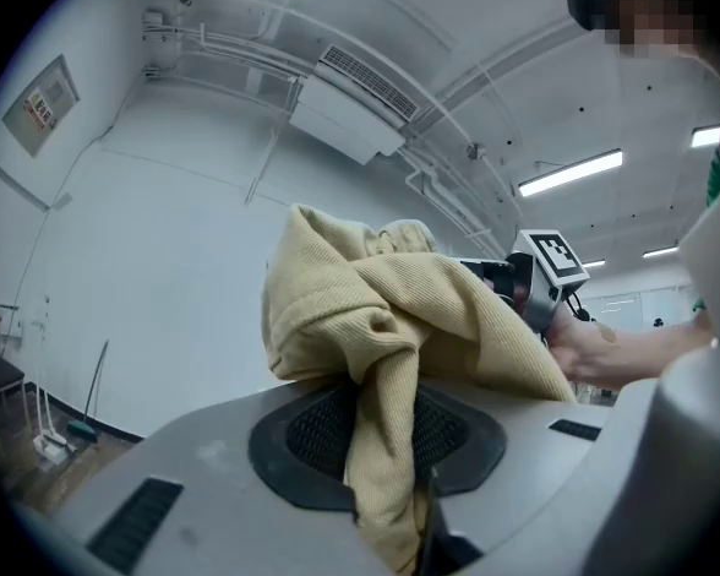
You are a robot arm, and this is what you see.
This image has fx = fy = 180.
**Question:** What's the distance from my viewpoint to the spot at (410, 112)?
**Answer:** About 1.14 metres

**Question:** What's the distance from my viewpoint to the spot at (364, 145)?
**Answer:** About 1.48 metres

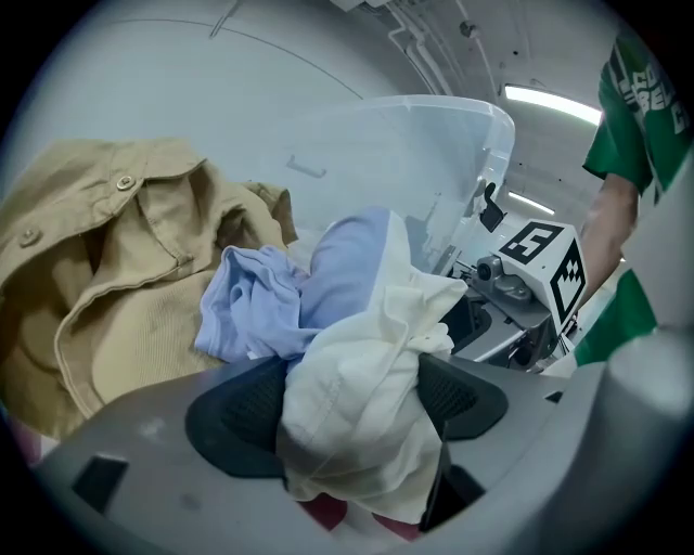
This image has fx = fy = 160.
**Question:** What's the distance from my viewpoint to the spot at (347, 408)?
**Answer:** About 0.06 metres

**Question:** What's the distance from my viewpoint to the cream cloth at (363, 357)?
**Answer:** About 0.07 metres

